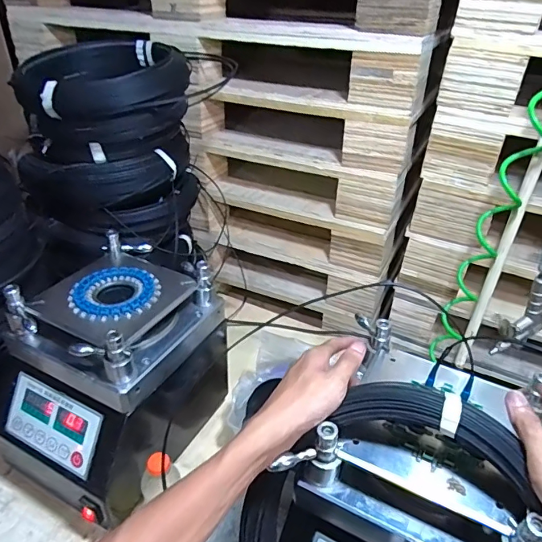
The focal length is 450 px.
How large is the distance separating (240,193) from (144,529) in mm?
885

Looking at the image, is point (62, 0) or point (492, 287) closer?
point (492, 287)

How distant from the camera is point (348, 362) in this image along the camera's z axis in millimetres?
449

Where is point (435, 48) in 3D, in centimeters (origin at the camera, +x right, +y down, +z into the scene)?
(30.9, -41.7, 84.4)

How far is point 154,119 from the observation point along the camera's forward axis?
2.712 feet

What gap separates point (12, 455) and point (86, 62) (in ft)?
2.49

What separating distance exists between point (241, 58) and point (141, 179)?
43.8cm

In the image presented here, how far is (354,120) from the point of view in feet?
2.81

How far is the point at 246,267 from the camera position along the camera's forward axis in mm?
1236

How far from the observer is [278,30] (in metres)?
0.85

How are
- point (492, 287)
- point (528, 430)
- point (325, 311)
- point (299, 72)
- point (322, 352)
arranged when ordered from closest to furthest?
point (528, 430) < point (322, 352) < point (492, 287) < point (299, 72) < point (325, 311)

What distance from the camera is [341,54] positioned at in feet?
2.75

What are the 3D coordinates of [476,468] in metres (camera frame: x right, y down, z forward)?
(0.191, 0.184, 0.413)

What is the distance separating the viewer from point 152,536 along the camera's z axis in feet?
1.07

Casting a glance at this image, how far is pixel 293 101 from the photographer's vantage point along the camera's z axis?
2.949 ft

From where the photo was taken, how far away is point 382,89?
821mm

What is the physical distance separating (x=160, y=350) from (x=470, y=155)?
617 millimetres

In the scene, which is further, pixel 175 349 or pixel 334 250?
pixel 334 250

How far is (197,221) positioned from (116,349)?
681 mm

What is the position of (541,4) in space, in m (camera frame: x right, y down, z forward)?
(0.392, -0.387, 0.653)

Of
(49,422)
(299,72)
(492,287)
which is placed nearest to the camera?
(49,422)

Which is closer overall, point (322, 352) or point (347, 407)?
point (347, 407)

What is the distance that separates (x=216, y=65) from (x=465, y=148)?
570 mm
